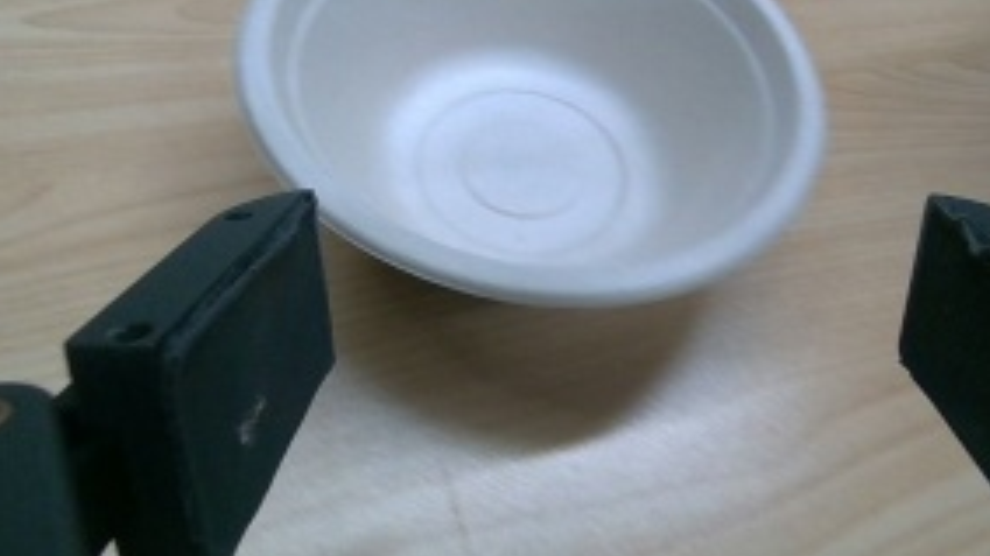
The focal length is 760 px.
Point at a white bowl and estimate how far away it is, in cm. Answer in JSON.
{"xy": [529, 92], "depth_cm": 21.8}
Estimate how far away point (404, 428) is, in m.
0.167
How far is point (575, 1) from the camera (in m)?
0.212
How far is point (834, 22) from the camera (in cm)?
27.4
